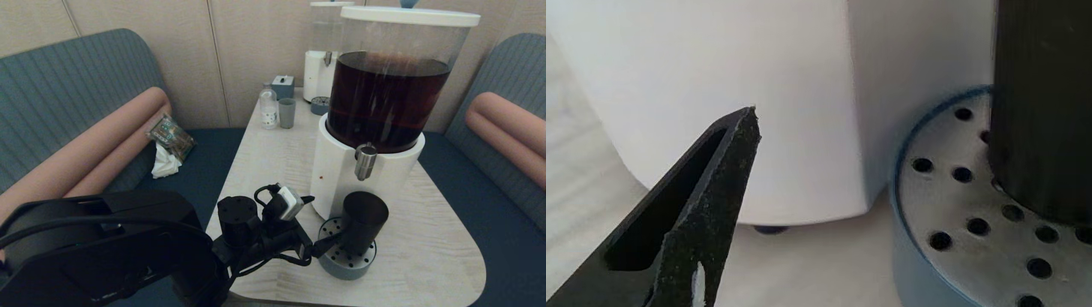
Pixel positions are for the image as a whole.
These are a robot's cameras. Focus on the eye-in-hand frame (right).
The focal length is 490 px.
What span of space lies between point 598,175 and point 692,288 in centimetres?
20.1

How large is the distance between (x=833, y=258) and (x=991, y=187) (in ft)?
0.26

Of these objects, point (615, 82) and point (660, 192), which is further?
point (615, 82)

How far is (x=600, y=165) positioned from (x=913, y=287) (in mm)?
184

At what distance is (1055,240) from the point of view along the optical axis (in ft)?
0.51

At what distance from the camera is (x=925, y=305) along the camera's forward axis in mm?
167

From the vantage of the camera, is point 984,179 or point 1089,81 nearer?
point 1089,81

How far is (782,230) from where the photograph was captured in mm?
228

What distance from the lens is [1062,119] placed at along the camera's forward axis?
0.12 metres

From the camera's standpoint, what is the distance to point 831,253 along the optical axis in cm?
21.8

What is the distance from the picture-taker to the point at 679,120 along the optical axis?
0.18 meters

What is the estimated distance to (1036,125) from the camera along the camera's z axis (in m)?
0.13

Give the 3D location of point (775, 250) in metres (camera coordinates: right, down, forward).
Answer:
(-0.018, 0.043, 0.223)

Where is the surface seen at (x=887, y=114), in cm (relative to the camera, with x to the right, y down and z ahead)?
(2.6, -1.5, 18.4)

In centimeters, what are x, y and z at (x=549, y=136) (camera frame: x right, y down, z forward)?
(-14.7, -0.9, 29.8)

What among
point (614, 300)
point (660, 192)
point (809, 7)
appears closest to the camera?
point (614, 300)

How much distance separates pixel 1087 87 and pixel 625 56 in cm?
13.9

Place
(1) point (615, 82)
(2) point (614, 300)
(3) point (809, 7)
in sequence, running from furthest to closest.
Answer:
(1) point (615, 82) → (3) point (809, 7) → (2) point (614, 300)

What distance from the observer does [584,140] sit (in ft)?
0.96

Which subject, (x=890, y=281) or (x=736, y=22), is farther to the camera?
(x=890, y=281)

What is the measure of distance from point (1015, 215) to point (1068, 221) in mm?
18

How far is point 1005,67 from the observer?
135mm

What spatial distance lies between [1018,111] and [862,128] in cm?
5.9
